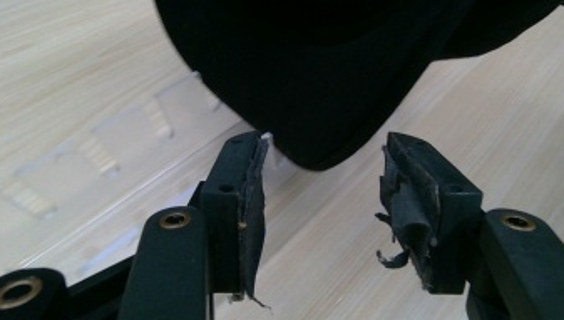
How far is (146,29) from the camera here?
351 millimetres

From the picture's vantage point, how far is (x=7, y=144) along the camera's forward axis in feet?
0.89

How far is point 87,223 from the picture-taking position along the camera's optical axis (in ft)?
0.76

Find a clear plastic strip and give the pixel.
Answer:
(66, 170)

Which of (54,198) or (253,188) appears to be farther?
(54,198)

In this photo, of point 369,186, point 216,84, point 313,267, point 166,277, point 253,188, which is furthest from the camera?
point 369,186

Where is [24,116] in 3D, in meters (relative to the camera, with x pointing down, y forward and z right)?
(-0.034, 0.286, -0.200)

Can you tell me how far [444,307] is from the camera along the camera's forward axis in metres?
0.21

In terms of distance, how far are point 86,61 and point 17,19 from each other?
0.10 metres

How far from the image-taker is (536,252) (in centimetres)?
6.1

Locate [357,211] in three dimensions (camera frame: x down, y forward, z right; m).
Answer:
(0.035, 0.247, 0.051)

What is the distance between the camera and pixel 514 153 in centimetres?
27.8

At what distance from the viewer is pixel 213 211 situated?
77mm

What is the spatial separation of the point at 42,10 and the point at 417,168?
0.41 metres

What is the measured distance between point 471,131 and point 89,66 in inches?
12.96

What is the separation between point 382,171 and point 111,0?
0.33m

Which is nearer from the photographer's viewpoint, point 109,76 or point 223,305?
point 223,305

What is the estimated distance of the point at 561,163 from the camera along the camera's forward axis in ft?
0.90
